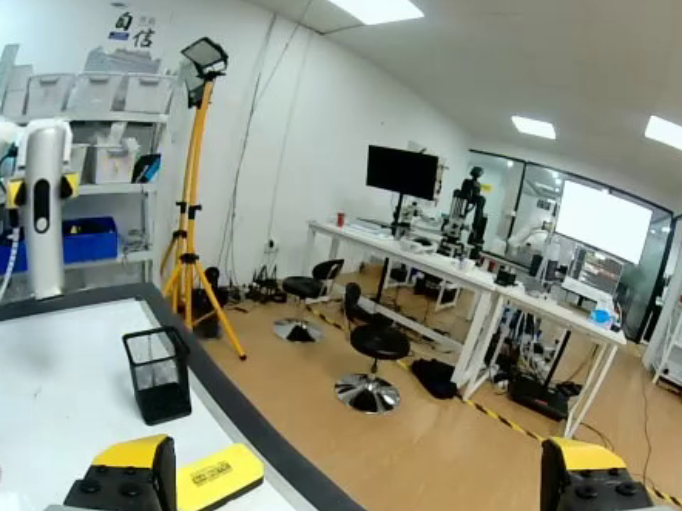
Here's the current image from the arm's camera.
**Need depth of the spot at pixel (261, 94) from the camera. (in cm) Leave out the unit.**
258.1

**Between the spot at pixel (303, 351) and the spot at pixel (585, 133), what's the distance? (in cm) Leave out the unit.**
435.6

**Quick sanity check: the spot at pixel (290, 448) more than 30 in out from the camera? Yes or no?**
no

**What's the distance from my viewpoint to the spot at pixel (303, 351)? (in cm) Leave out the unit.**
207.9

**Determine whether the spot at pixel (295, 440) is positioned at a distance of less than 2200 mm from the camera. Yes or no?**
yes

